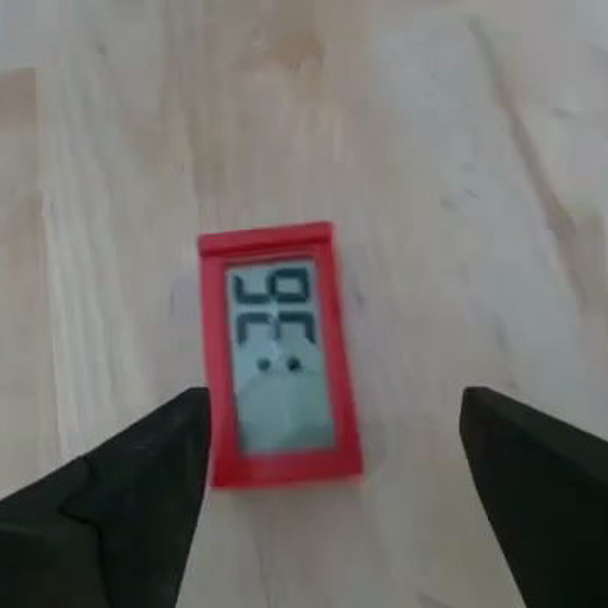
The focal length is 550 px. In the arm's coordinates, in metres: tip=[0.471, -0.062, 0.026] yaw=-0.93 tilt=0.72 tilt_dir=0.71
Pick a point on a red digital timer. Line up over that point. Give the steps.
Red digital timer: pixel (284, 421)
Going straight down, the gripper lands at: (332, 424)
Offset right in the picture ≈ -0.012 m
Offset up in the picture ≈ 0.000 m
Picture right, in the arm's axes = (cos(yaw), sin(yaw)) = (cos(-0.93), sin(-0.93)) = (0.598, -0.802)
Picture up, in the arm's axes = (-sin(yaw), cos(yaw)) = (0.802, 0.598)
Move = offset right × picture right + offset up × picture up = -0.012 × (0.598, -0.802) + 0.000 × (0.802, 0.598) = (-0.007, 0.010) m
New position = tip + move = (0.471, -0.062) + (-0.007, 0.010) = (0.464, -0.052) m
Distance to move = √((-0.007)² + 0.010²) = 0.012 m
Lined up already (within 0.02 m)? 0.012 < 0.02, so yes
